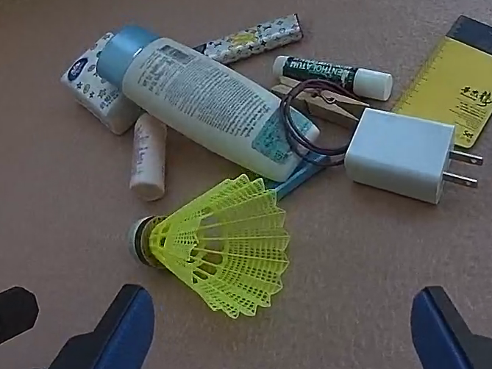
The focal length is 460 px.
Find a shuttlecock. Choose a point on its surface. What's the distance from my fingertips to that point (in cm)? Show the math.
Where the fingertips would meet: at (284, 301), depth: about 12.9 cm
Shuttlecock: at (226, 242), depth: about 20.8 cm
Forward = object depth - fingertip depth = 20.8 - 12.9 = 7.9 cm
Right of the fingertips: about -2.6 cm
Down from the fingertips: about -0.6 cm
Straight-line distance = sqrt(forward^2 + right^2 + down^2) = sqrt(7.9^2 + (-2.6)^2 + (-0.6)^2) = 8.3 cm
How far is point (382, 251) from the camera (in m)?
0.20
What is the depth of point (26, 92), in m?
0.36
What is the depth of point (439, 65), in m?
0.25
